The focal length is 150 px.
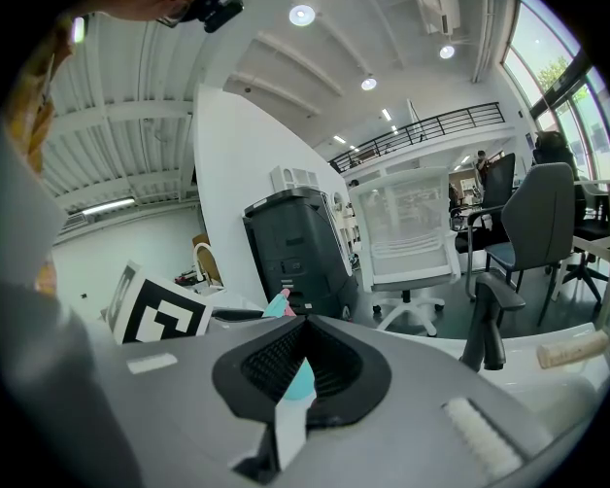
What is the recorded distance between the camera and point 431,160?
337.7 cm

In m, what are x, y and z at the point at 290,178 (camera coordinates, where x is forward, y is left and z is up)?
(2.406, 0.245, 1.140)

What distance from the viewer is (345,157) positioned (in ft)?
17.514

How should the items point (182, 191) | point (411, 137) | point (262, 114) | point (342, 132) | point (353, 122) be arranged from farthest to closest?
point (342, 132) > point (353, 122) > point (411, 137) > point (182, 191) > point (262, 114)

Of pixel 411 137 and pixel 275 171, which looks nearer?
pixel 275 171

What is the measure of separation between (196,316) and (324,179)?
3.805 meters

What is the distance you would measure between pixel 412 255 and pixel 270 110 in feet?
21.130

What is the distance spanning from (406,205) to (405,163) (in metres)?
5.108

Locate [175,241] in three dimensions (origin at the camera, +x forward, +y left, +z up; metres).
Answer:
(3.164, 3.465, 0.066)

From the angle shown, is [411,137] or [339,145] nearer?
[411,137]

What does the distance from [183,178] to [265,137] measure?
1806 millimetres

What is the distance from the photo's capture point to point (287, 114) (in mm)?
4664

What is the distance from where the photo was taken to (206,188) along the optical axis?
2.813 ft

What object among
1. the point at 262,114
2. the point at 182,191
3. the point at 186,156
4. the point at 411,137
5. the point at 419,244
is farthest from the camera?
the point at 411,137

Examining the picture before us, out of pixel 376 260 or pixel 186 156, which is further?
pixel 186 156

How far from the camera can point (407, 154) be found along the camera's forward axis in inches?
143.94

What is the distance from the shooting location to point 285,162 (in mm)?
2491

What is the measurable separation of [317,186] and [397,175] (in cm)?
266.0

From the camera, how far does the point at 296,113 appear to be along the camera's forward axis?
15.408ft

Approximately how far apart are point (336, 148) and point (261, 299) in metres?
6.410

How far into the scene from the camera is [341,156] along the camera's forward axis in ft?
17.946

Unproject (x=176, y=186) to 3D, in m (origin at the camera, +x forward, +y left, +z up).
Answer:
(2.691, 3.067, 1.379)

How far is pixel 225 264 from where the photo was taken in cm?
92.6
